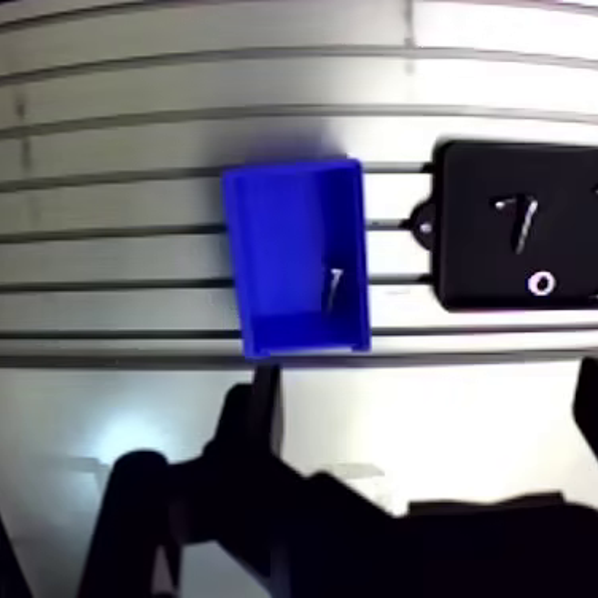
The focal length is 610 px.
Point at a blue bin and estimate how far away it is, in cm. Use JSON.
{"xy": [288, 223], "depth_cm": 52.2}
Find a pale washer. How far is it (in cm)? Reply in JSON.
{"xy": [539, 283], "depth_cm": 54.0}
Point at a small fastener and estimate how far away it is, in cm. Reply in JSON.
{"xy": [331, 287], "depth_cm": 53.3}
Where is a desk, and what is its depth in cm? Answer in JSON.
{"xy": [99, 207], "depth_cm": 51.7}
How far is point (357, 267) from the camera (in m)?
0.479
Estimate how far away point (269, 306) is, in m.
0.547
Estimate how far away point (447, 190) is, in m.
0.502
